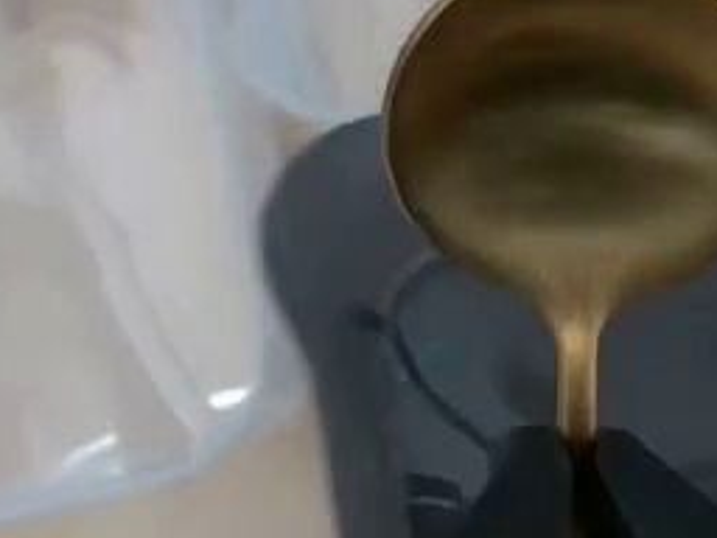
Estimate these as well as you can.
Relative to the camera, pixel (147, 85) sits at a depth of 274 mm.
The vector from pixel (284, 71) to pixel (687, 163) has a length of 188 mm.
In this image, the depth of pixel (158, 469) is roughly 252 mm.
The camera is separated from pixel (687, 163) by 92 mm.
